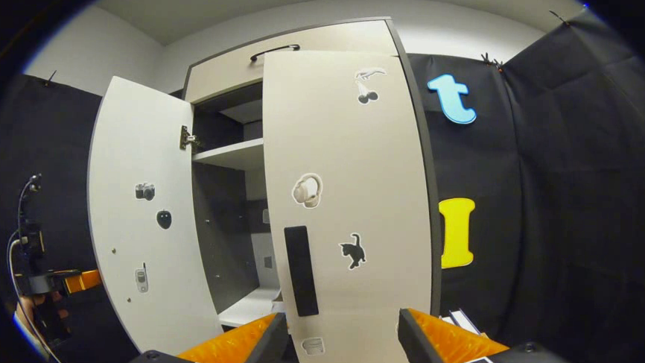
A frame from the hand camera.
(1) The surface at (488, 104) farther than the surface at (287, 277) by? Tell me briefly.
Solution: Something like 0.554 m.
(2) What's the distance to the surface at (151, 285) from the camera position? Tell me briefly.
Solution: 0.304 m from the camera.
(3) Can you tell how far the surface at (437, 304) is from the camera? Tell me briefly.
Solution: Estimated at 0.343 m.
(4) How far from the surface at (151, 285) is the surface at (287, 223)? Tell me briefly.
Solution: Straight line: 0.286 m.
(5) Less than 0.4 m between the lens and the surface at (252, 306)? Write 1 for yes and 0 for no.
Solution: 0
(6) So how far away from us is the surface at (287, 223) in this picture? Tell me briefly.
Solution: Estimated at 0.347 m.
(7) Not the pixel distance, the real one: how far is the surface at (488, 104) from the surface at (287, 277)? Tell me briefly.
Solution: 1.174 m
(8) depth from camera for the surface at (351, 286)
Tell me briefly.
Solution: Somewhere near 0.343 m.
